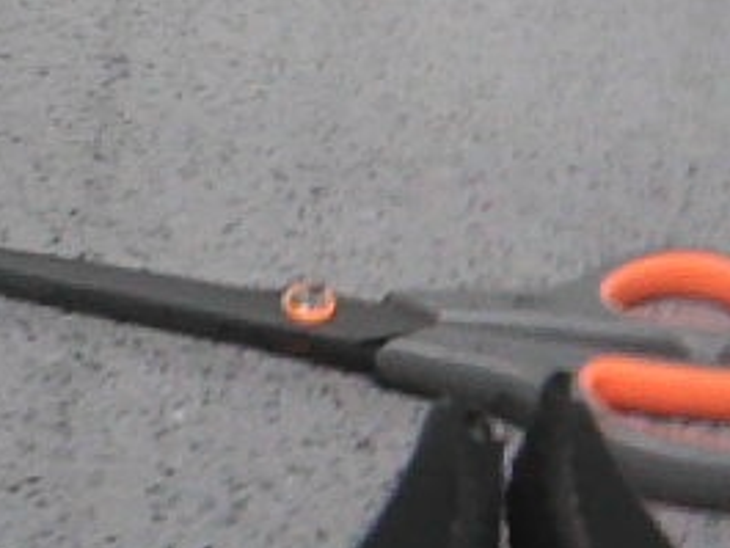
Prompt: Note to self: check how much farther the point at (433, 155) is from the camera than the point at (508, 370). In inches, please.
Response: around 3.7 inches

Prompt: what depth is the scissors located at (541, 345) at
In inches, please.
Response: around 10.5 inches

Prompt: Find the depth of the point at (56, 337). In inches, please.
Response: around 10.4 inches

